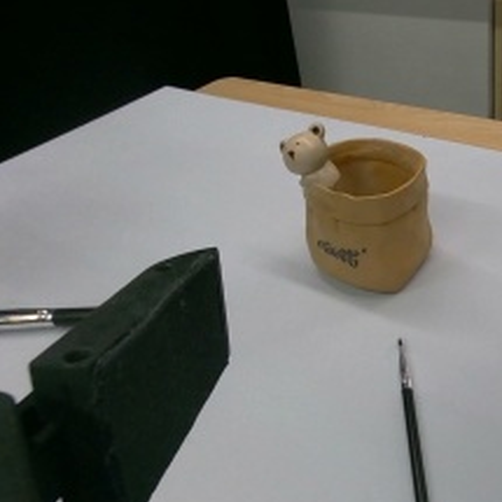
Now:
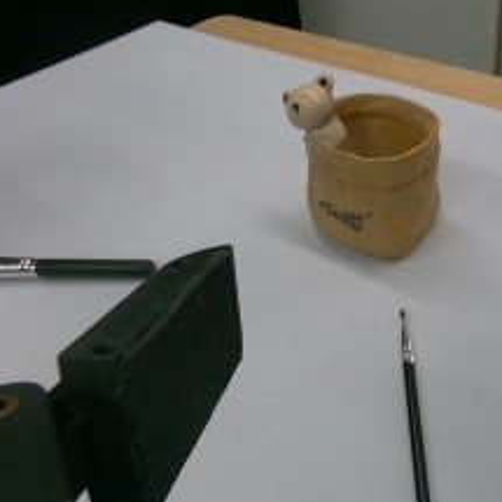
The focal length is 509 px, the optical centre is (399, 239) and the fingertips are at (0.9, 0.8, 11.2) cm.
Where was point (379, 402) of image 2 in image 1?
[379, 428]
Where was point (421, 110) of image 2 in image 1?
[408, 151]
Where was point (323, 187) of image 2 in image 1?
[320, 227]
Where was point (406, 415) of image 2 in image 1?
[406, 439]
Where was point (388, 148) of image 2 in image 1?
[379, 187]
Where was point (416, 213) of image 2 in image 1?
[409, 247]
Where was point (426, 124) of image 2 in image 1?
[413, 164]
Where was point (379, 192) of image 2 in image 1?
[372, 228]
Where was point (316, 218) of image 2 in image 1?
[315, 257]
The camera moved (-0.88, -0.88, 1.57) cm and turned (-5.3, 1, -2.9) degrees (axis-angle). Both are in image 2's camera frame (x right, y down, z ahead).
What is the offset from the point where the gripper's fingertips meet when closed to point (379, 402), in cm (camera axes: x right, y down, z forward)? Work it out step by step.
In image 1: (379, 428)
Lens distortion: small
With the camera's turn undone = (379, 428) rotated by (5.3, -1, 2.9) degrees = (363, 375)
Disparity in y = 375 - 402 = -27 px
Pixels from centre = 375 - 239 = 136 px
Depth = (focal length × move down - pixels from centre × move ahead) / disparity = (509 × (-0.88) - 136 × 1.57) / (-27) = (-447.92 - 213.52) / (-27) = -661.44 / (-27) = 24.5 cm
Right of the camera = (x - centre x) × depth / focal length = (379 - 399) × 24.5 / 509 = -1.0 cm
Down from the camera = (y - centre y) × depth / focal length = (402 - 239) × 24.5 / 509 = 7.8 cm
From the fingertips = (right, down, depth) - fingertips = (-1.0, 7.8, 24.5) - (0.9, 0.8, 11.2) = (-1.9, 7.0, 13.3) cm
Between the fingers? no
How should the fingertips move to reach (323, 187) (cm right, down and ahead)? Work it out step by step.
In image 1: (320, 227)
Lens distortion: small
With the camera's turn undone = (320, 227) rotated by (5.3, -1, 2.9) degrees = (312, 175)
Disparity in y = 175 - 187 = -12 px
Pixels from centre = 175 - 239 = -64 px
Depth = (focal length × move down - pixels from centre × move ahead) / disparity = (509 × (-0.88) - (-64) × 1.57) / (-12) = (-447.92 - (-100.48)) / (-12) = -347.44 / (-12) = 29.0 cm
Right of the camera = (x - centre x) × depth / focal length = (323 - 399) × 29.0 / 509 = -4.3 cm
Down from the camera = (y - centre y) × depth / focal length = (187 - 239) × 29.0 / 509 = -3.0 cm
From the fingertips = (right, down, depth) - fingertips = (-4.3, -3.0, 29.0) - (0.9, 0.8, 11.2) = (-5.2, -3.8, 17.8) cm
Between the fingers? no
